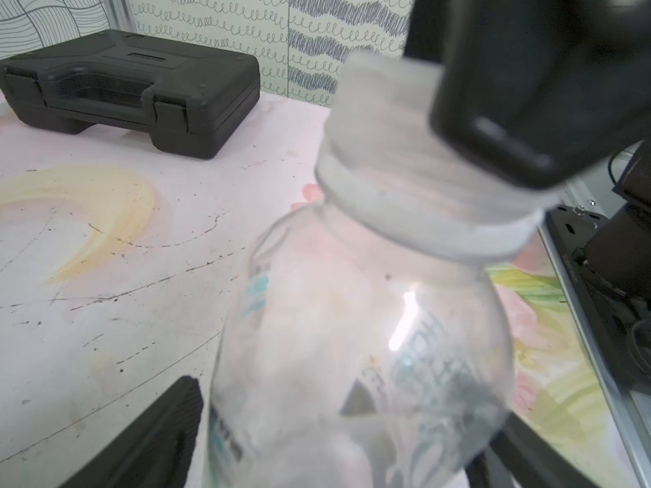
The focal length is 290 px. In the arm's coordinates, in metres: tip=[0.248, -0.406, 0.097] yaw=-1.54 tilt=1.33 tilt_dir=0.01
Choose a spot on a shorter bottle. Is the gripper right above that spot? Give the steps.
Shorter bottle: pixel (363, 384)
Where the gripper would land: (314, 463)
Gap right in the picture ≈ 0.005 m
Gap up in the picture ≈ -0.014 m (as if seen from straight overhead; perspective puts the point's pixel above the landing spot)
Picture right, in the arm's axes = (cos(yaw), sin(yaw)) = (cos(-1.54), sin(-1.54)) = (0.031, -1.000)
Picture up, in the arm's axes = (-sin(yaw), cos(yaw)) = (1.000, 0.031)
Move = gap right × picture right + gap up × picture up = 0.005 × (0.031, -1.000) + (-0.014) × (1.000, 0.031) = (-0.014, -0.005) m
Goal = tip + move = (0.248, -0.406) + (-0.014, -0.005) = (0.234, -0.411) m
Length of the move = √((-0.014)² + (-0.005)²) = 0.015 m
Lined up (within 0.02 m)? 0.015 < 0.02, so yes
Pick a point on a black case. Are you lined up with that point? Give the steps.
Black case: pixel (177, 90)
Where the gripper would land: (314, 463)
Gap right in the picture ≈ -0.154 m
Gap up in the picture ≈ 0.278 m
Picture right, in the arm's axes = (cos(yaw), sin(yaw)) = (cos(-1.54), sin(-1.54)) = (0.031, -1.000)
Picture up, in the arm's axes = (-sin(yaw), cos(yaw)) = (1.000, 0.031)
Move = gap right × picture right + gap up × picture up = -0.154 × (0.031, -1.000) + 0.278 × (1.000, 0.031) = (0.273, 0.163) m
Goal = tip + move = (0.248, -0.406) + (0.273, 0.163) = (0.521, -0.243) m
Length of the move = √(0.273² + 0.163²) = 0.318 m
Lined up (within 0.02 m)? 0.318 ≥ 0.02, so no
